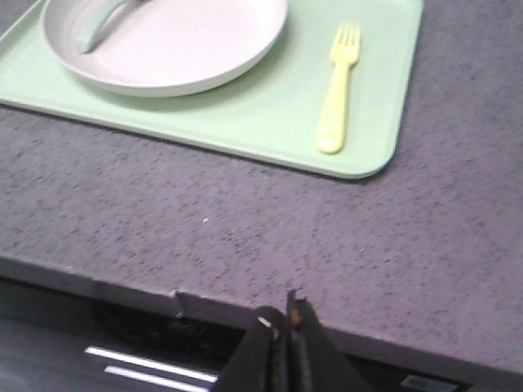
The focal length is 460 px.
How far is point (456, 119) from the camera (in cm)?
40.1
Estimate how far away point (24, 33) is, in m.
0.45
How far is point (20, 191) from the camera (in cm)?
35.2
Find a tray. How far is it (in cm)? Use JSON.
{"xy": [261, 117], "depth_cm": 39.7}
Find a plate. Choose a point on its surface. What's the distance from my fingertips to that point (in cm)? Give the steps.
Where the fingertips would meet: at (287, 340), depth ~ 11.7 cm
Plate: at (171, 47), depth ~ 44.1 cm
Ahead = object depth - fingertip depth = 44.1 - 11.7 = 32.4 cm
Right of the fingertips ~ -10.2 cm
Down from the fingertips ~ -19.0 cm
Straight-line distance = sqrt(ahead**2 + right**2 + down**2) = sqrt(32.4**2 + (-10.2)**2 + (-19.0)**2) = 38.9 cm
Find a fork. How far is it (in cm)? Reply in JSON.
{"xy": [346, 44], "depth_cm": 45.0}
